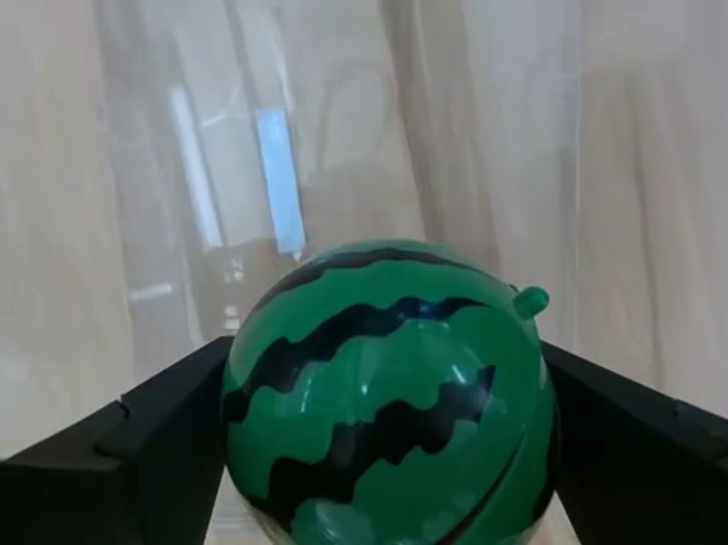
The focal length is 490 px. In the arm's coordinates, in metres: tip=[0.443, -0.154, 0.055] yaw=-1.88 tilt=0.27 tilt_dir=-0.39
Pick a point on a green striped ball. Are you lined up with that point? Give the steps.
Green striped ball: pixel (392, 398)
Spot straight below the gripper: (386, 364)
Offset right in the image ≈ -0.004 m
Offset up in the image ≈ 0.007 m, ignoring height (the point only appears below the landing spot because of the viewpoint)
Image right, in the arm's axes = (cos(yaw), sin(yaw)) = (cos(-1.88), sin(-1.88)) = (-0.304, -0.953)
Image up, in the arm's axes = (-sin(yaw), cos(yaw)) = (0.953, -0.304)
Move = offset right × image right + offset up × image up = -0.004 × (-0.304, -0.953) + 0.007 × (0.953, -0.304) = (0.008, 0.002) m
New position = tip + move = (0.443, -0.154) + (0.008, 0.002) = (0.451, -0.152) m
Length of the move = √(0.008² + 0.002²) = 0.008 m
Lined up (within 0.02 m)? 0.008 < 0.02, so yes
